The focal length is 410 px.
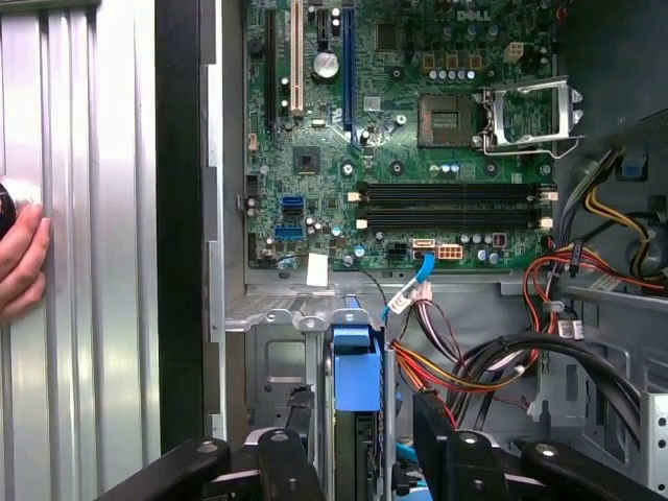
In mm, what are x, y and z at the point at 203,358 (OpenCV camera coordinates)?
(-56, 44, 175)

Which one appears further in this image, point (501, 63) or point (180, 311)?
point (501, 63)

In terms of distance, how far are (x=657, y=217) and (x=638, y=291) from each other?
0.083 m

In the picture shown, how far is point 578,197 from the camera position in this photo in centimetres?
31.4

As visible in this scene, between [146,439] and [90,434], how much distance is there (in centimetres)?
4.9

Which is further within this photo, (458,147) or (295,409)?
(458,147)

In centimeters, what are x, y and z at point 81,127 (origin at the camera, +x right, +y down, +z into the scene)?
(-21.3, -10.8, 34.5)

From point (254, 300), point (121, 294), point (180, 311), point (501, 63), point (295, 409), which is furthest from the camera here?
point (121, 294)

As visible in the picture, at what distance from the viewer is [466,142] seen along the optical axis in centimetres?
32.5

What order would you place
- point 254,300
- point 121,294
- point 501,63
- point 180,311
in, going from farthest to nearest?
point 121,294 → point 501,63 → point 254,300 → point 180,311

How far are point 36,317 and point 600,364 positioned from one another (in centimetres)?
42.5

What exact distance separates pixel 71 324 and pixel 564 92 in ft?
1.430

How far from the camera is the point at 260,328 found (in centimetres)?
34.4

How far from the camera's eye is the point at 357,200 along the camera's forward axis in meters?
0.313

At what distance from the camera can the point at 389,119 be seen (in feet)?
1.071

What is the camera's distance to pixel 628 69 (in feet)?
0.832

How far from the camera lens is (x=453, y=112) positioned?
0.324m

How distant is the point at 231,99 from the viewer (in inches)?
10.65

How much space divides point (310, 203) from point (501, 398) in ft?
0.743

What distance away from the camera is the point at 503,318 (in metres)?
0.339

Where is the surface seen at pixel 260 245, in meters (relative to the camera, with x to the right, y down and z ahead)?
(-0.058, -0.008, 0.327)

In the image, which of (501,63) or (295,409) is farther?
(501,63)

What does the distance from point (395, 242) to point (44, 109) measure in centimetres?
31.5
